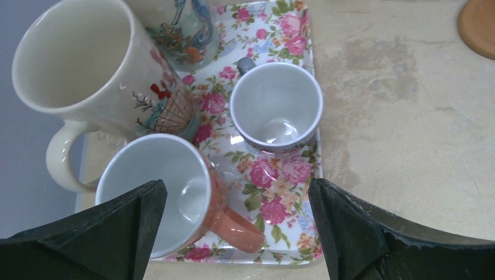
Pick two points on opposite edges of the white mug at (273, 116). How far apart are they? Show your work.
Real size ≈ 6.9 cm
Endpoints: (267, 151), (284, 63)
Size in pixels = √((284 - 267)² + (151 - 63)²) = 90 px
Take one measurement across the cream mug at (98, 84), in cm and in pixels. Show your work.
Real size ≈ 8.4 cm
Endpoints: (45, 113), (160, 53)
Size in pixels = √((160 - 45)² + (113 - 53)²) = 130 px
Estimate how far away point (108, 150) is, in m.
0.302
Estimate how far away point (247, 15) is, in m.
0.317
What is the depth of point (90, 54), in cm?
19.5
